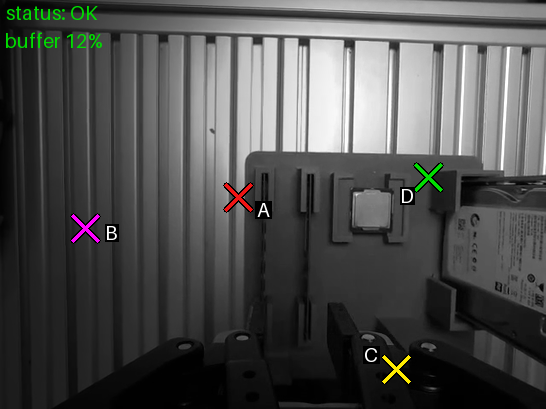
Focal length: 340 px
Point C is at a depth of 9.2 cm.
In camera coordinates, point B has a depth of 28.8 cm.
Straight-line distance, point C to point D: 23.0 cm.
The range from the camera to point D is 28.7 cm.
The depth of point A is 29.0 cm.
